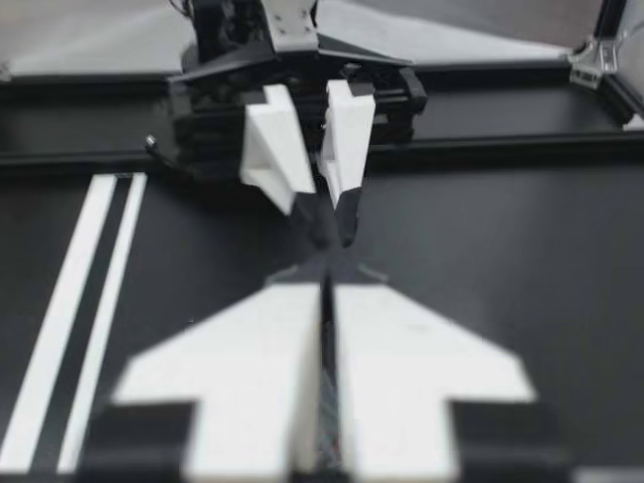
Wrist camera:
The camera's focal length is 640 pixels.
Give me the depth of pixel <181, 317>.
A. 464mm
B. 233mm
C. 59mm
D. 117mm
A.
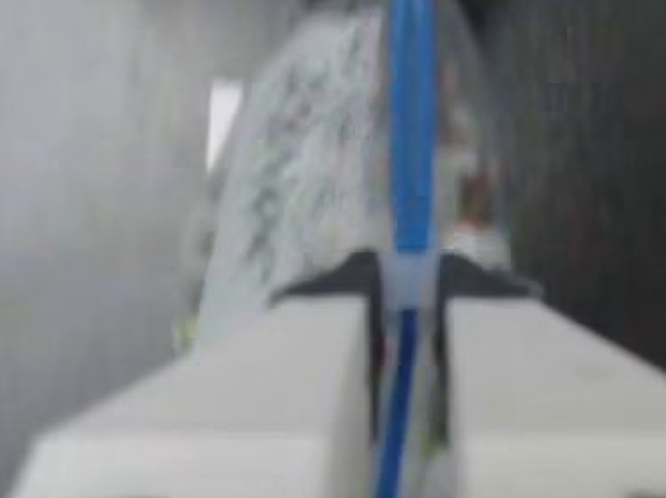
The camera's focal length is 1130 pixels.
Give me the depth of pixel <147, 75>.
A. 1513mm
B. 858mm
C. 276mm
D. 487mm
C.
